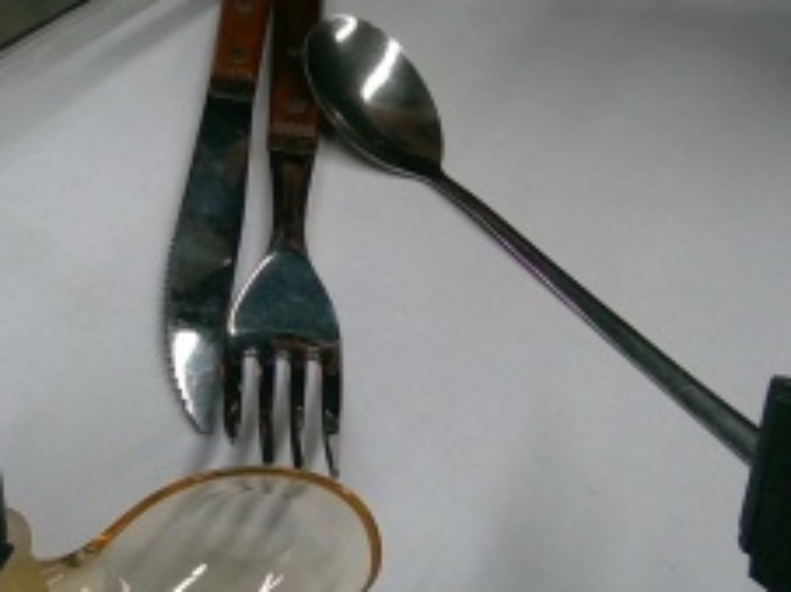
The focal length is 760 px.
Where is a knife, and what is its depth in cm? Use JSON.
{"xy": [208, 222], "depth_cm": 17.7}
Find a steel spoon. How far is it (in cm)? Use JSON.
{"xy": [372, 96], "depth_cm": 20.1}
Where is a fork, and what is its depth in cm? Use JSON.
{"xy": [281, 317], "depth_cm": 16.3}
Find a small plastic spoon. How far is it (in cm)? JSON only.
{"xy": [250, 541], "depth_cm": 13.1}
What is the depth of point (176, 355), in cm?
15.5
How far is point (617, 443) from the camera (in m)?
0.156
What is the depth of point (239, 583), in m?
0.126
